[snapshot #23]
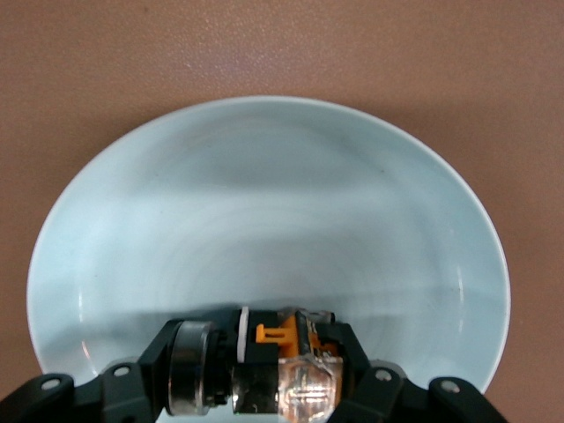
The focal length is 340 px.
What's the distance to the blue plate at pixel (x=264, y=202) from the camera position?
Approx. 13.0 centimetres
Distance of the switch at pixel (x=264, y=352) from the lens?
Approx. 12.0 centimetres
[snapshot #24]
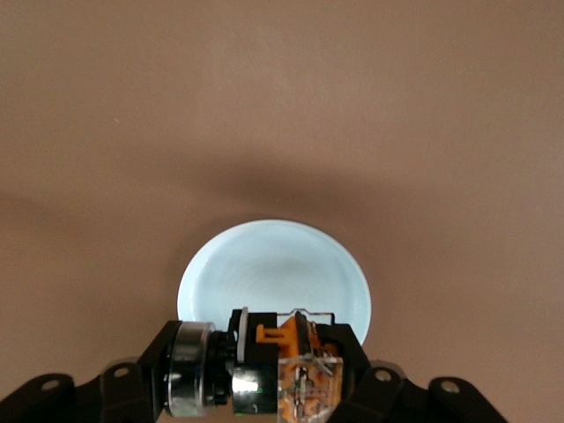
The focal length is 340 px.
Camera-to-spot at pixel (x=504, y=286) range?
Approx. 33.1 centimetres
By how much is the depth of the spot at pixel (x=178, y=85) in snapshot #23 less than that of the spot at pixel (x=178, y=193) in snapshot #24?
19.7 centimetres
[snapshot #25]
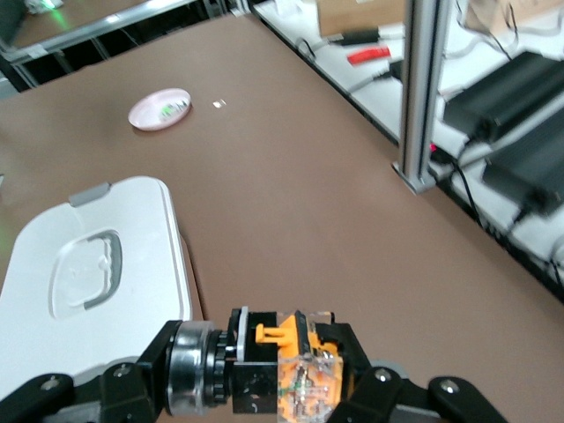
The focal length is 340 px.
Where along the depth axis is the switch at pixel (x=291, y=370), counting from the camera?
Approx. 12.0 centimetres
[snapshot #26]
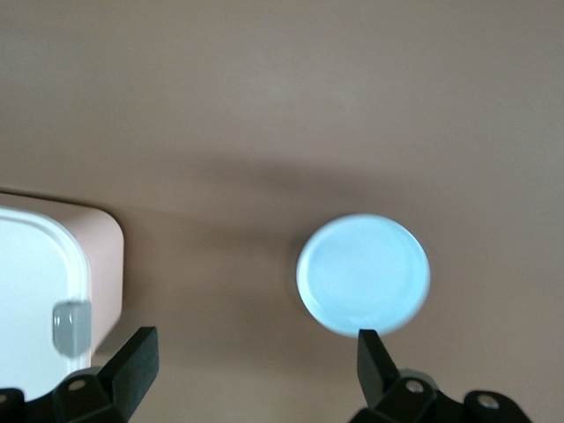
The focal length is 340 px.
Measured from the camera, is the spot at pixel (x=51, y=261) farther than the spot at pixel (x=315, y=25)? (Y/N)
N
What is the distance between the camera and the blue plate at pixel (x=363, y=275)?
Approx. 50.2 centimetres
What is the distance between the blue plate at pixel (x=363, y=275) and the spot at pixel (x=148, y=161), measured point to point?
Approx. 35.0 centimetres
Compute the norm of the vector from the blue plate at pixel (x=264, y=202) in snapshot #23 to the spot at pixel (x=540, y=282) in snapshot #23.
Approx. 12.4 centimetres
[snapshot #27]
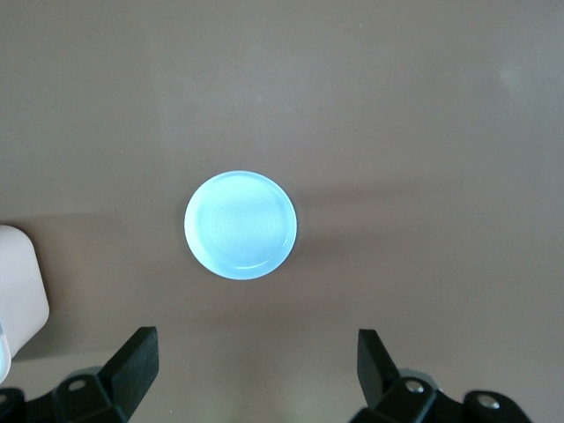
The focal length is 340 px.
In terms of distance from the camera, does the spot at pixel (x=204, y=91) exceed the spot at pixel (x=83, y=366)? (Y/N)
N
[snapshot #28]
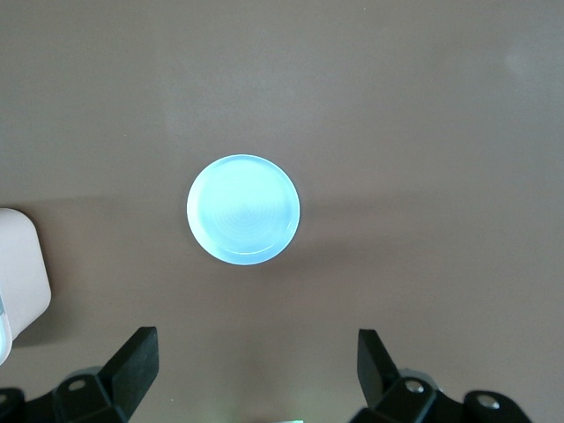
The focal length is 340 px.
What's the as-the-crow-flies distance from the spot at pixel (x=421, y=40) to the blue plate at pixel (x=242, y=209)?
Approx. 39.2 centimetres
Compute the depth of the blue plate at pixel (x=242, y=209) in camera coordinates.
Approx. 57.5 centimetres
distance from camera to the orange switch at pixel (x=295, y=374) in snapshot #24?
Approx. 12.0 centimetres
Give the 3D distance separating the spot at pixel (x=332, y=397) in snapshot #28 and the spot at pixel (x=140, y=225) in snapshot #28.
Approx. 47.9 centimetres
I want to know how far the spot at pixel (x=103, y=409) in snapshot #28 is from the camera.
Approx. 9.2 centimetres
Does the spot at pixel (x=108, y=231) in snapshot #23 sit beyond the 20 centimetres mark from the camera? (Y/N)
N
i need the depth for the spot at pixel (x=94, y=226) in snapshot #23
Approx. 12.5 centimetres
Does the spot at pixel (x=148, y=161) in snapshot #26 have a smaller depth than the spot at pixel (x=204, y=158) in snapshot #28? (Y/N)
Y
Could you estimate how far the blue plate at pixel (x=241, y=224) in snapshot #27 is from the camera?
Approx. 57.8 centimetres
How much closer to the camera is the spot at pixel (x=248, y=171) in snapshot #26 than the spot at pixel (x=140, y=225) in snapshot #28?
10.3 centimetres
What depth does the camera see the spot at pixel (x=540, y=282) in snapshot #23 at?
Approx. 14.6 centimetres
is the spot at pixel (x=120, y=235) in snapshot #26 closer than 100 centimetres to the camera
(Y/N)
Y
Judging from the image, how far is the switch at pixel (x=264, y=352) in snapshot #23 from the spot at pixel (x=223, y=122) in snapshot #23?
Approx. 8.1 centimetres
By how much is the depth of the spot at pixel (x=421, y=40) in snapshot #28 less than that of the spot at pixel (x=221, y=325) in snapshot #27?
8.5 centimetres
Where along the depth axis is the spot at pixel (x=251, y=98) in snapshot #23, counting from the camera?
Approx. 10.4 centimetres
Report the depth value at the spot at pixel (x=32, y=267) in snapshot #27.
Approx. 55.5 centimetres
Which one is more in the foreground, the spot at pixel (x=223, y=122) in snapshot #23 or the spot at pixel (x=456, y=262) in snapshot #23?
The spot at pixel (x=223, y=122) in snapshot #23
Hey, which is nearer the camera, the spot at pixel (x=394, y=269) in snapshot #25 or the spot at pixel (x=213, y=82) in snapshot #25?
The spot at pixel (x=394, y=269) in snapshot #25
